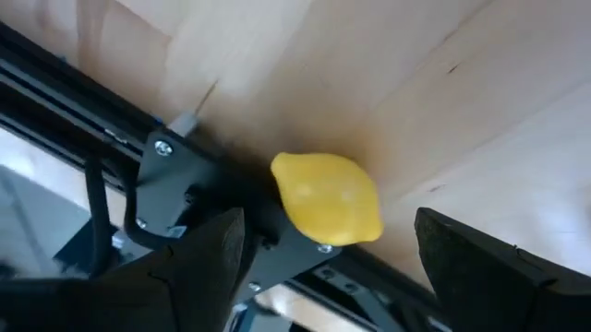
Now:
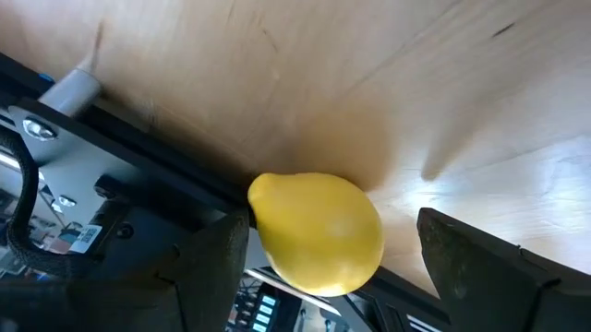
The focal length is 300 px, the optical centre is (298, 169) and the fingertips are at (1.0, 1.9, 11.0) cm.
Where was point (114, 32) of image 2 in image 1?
[223, 85]
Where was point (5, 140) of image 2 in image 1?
[119, 174]
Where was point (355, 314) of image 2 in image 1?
[386, 314]
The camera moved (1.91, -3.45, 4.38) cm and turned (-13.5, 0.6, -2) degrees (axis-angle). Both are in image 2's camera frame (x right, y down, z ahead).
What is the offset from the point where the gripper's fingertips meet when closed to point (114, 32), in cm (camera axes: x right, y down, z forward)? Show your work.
Same point in image 1: (223, 85)
Lens distortion: small
Without the rotation = (223, 85) rotated by (13.5, -0.6, 2) degrees = (216, -2)
Shift in x = 216 − 114 = 102 px
Pixels from centre = 216 − 298 = -82 px
Depth = (focal length × move right − pixels from centre × move ahead) ÷ shift = (300 × 1.91 − (-82) × 4.38) ÷ 102 = (573 − (-359.16)) ÷ 102 = 932.16 ÷ 102 = 9.1 cm
Right of the camera = (x − centre x) × depth ÷ focal length = (114 − 298) × 9.1 ÷ 300 = -5.6 cm
Down from the camera = (y − centre y) × depth ÷ focal length = (32 − 169) × 9.1 ÷ 300 = -4.2 cm
Offset = (right, down, depth) − fingertips = (-5.6, -4.2, 9.1) − (1.0, 1.9, 11.0) = (-6.6, -6.1, -1.9) cm
Between the fingers? no
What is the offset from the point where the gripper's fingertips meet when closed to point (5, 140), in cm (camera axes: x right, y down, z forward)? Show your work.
Same point in image 1: (119, 174)
Lens distortion: small
Without the rotation = (119, 174) rotated by (13.5, -0.6, 2) degrees = (111, 95)
Shift in x = 111 − 5 = 106 px
Pixels from centre = 111 − 298 = -187 px
Depth = (focal length × move right − pixels from centre × move ahead) ÷ shift = (300 × 1.91 − (-187) × 4.38) ÷ 106 = (573 − (-819.06)) ÷ 106 = 1392.06 ÷ 106 = 13.1 cm
Right of the camera ≈ -13.0 cm
Down from the camera ≈ -1.3 cm
Offset = (right, down, depth) − fingertips = (-13.0, -1.3, 13.1) − (1.0, 1.9, 11.0) = (-14.0, -3.2, 2.1) cm
Between the fingers? no
